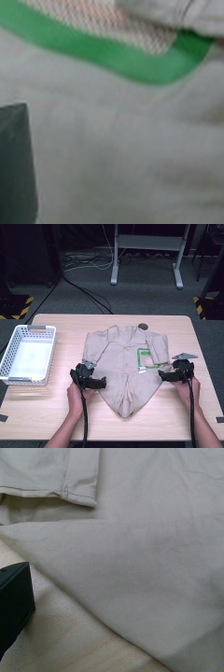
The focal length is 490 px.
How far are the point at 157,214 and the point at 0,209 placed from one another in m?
0.038

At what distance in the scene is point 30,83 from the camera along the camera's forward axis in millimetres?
130

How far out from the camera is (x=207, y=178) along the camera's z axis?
0.104m

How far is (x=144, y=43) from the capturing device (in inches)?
5.18

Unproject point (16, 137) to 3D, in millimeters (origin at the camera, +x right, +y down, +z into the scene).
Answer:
(-14, 4, 82)

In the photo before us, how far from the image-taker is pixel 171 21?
0.418 feet

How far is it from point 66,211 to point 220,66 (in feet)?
0.167

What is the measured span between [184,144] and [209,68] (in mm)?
25

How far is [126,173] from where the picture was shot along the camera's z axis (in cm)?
11.0

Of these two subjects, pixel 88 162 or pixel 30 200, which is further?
pixel 88 162

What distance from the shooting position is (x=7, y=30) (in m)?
0.143

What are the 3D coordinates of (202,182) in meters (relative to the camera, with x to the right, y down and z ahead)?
(0.020, 0.015, 0.105)

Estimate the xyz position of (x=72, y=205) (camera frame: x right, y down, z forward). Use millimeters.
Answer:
(-8, 20, 112)

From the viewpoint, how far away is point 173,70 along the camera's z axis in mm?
125

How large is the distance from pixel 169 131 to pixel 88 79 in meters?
0.029

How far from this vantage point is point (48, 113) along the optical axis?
123mm

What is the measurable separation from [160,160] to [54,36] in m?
0.051

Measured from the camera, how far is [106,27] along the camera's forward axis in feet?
0.452
